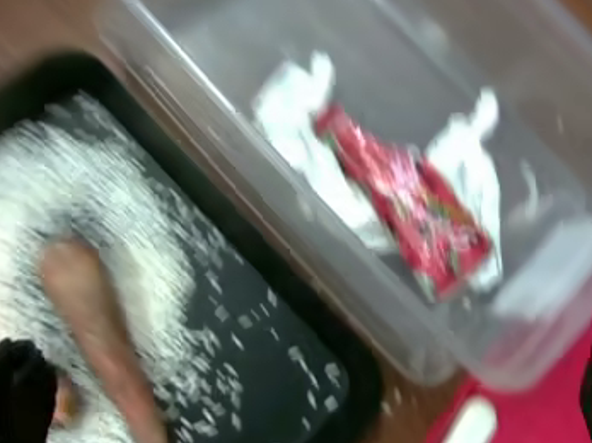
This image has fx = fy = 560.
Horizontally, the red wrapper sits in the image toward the right.
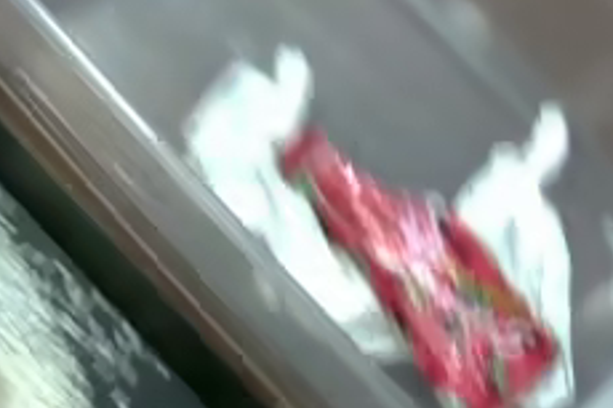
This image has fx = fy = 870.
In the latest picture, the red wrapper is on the right.
